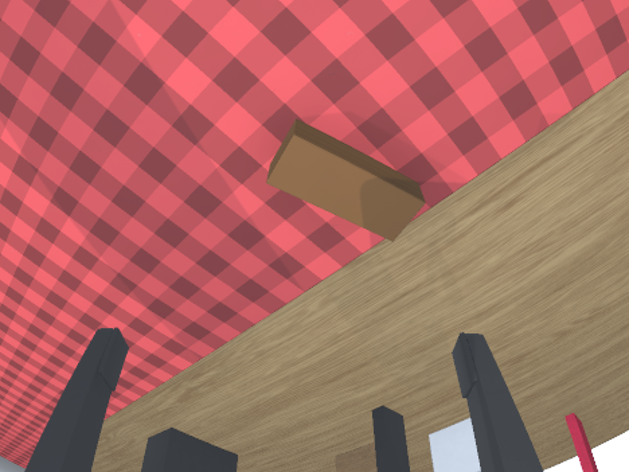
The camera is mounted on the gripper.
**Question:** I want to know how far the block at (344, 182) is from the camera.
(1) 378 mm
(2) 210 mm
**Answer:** 2

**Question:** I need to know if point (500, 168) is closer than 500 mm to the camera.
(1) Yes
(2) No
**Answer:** 2

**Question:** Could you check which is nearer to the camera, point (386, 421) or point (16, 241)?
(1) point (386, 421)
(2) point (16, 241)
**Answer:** 2

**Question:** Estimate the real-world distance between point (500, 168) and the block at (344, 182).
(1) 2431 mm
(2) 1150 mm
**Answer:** 2

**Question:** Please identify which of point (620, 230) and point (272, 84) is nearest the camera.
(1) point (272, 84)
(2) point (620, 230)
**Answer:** 1

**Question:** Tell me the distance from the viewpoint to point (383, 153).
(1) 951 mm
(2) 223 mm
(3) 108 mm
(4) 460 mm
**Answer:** 2

